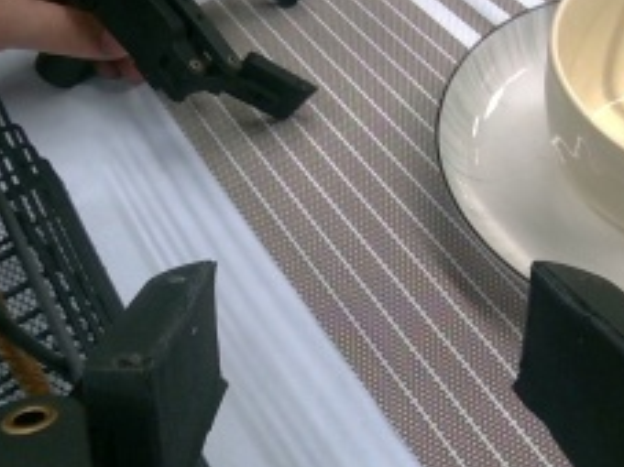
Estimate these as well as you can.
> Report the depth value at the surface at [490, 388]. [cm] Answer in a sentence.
Along the camera's viewing axis, the surface at [490, 388] is 22.6 cm out.
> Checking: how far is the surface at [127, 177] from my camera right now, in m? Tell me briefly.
The surface at [127, 177] is at a depth of 0.303 m.
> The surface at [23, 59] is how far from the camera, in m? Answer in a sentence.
The camera sees the surface at [23, 59] at a depth of 0.360 m.
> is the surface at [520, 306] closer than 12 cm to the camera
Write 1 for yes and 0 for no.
0
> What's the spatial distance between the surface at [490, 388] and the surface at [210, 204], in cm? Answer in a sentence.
The vector from the surface at [490, 388] to the surface at [210, 204] has a length of 15.2 cm.
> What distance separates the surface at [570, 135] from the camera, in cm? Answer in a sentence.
Seen from the camera, the surface at [570, 135] lies at a depth of 21.5 cm.
